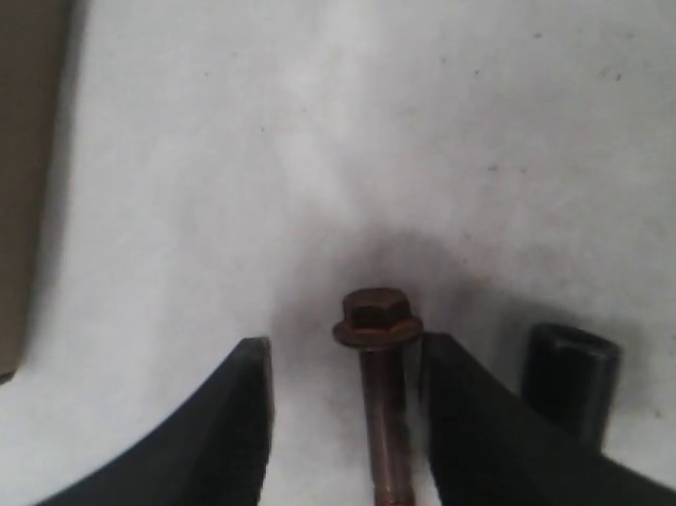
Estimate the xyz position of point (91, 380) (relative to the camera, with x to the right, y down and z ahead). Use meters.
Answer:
(-0.065, 0.033, 0.142)

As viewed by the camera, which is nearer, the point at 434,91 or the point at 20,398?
the point at 434,91

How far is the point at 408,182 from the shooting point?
12.3 cm

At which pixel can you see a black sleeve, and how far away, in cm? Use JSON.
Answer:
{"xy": [573, 386], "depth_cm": 10.8}

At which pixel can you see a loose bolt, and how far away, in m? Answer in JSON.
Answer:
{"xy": [381, 414], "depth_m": 0.121}

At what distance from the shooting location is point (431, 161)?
12.2 cm

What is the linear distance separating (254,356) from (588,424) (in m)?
0.068

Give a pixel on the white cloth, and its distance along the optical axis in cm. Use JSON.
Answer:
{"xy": [318, 125], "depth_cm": 12.5}

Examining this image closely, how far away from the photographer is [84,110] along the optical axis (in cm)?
13.3

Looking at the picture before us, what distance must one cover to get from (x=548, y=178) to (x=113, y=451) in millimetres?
130

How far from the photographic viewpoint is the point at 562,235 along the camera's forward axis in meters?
0.119

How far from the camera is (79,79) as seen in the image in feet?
0.435

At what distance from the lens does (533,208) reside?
120 millimetres

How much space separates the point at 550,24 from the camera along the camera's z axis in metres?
0.115

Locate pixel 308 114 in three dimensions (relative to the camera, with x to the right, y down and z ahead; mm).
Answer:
(-7, -33, 125)

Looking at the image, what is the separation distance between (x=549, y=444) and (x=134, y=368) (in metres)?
0.104

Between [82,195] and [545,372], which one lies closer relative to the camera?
[545,372]

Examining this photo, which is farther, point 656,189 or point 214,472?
point 656,189

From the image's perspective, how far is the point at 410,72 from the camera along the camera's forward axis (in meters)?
0.120

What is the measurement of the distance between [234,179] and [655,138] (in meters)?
0.096
